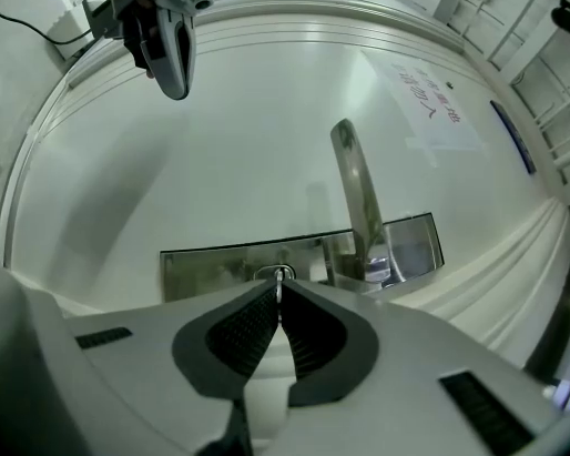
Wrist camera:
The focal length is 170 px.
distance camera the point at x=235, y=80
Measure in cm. 21.2 cm
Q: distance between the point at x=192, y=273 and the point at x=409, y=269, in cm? 23.1 cm
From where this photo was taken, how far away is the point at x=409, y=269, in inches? 6.4 in
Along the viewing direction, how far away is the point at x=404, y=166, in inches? 7.4 in
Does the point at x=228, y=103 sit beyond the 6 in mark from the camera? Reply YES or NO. YES
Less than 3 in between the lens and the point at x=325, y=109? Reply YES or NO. NO
